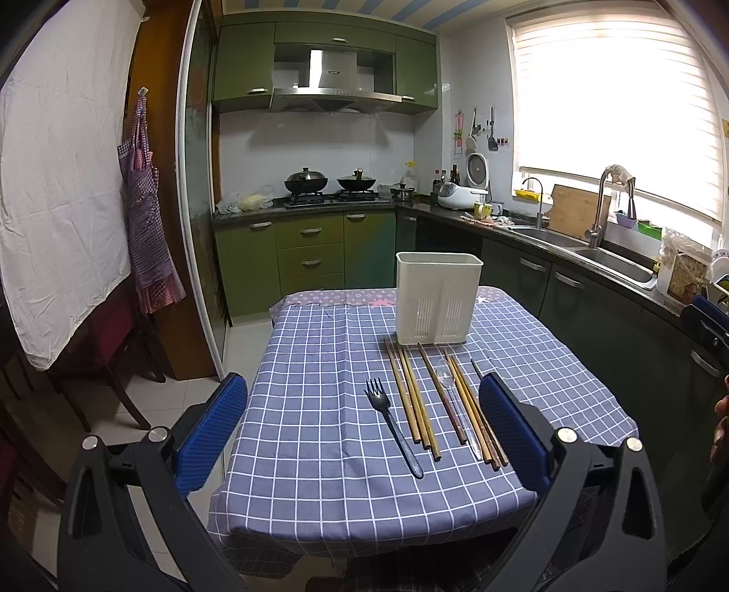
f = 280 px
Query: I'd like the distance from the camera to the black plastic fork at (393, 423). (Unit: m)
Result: 0.339 m.
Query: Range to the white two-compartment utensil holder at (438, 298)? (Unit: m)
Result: 0.462 m.
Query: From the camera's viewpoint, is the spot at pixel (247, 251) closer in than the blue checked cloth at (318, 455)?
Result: No.
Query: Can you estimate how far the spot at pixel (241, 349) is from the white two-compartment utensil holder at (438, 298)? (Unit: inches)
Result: 61.0 in.
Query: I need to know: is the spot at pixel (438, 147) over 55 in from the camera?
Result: Yes.
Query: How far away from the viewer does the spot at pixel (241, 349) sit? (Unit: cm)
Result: 167.3 cm.
